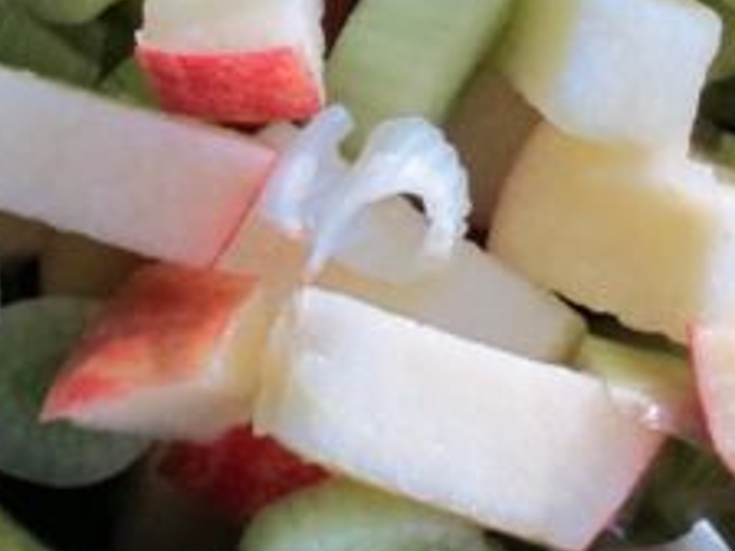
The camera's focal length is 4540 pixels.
Prompt: depth from camera for the apple cube at pixel (451, 421)
I need it in inches. Answer in a sentence.
Response: It's roughly 15.3 inches from the lens.

Prompt: How far away from the viewer does the spot at (523, 136) sit in inches? Answer in a sentence.
Response: It's about 16.1 inches away.

Prompt: What distance is the spot at (434, 385) from the camera at in inches? Answer in a sentence.
Response: I'd estimate 15.3 inches.

Prompt: Depth estimate for the spot at (175, 421), please. I need it in inches. Tell me briefly.
Response: Around 15.7 inches.

Prompt: How far is the spot at (175, 421) away from the apple cube at pixel (451, 421) in inches? Answer in a sentence.
Response: They're about 1.0 inches apart.

